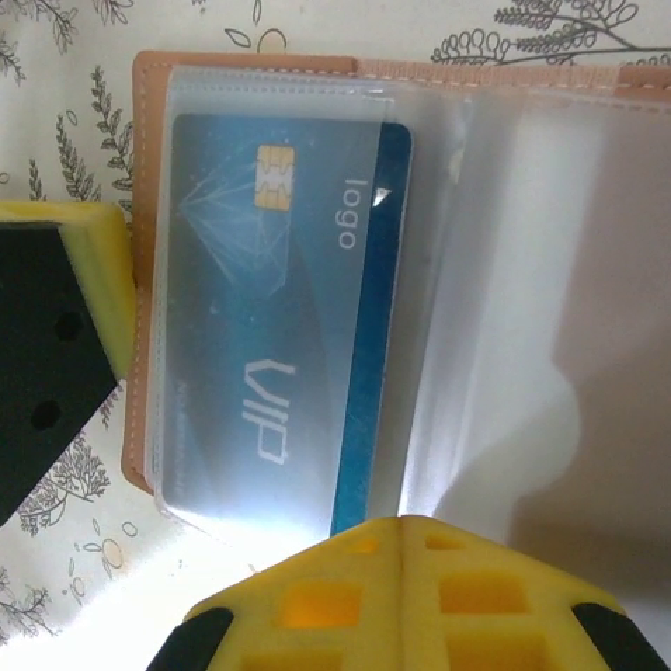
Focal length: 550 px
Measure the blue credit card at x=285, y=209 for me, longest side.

7.9 centimeters

